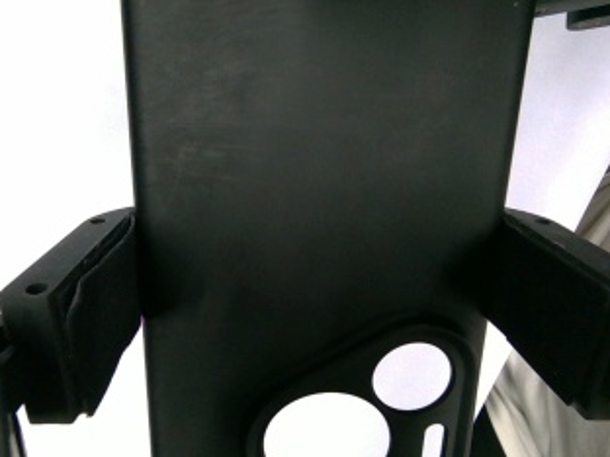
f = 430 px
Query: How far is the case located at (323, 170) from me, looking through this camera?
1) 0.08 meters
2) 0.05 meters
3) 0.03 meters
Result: 1
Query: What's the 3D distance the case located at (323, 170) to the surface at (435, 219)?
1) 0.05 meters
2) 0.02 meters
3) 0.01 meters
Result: 2
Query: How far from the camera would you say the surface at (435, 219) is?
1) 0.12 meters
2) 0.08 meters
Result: 2
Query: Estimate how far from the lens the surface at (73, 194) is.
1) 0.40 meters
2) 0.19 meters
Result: 2
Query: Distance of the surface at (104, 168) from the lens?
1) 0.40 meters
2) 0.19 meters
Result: 2
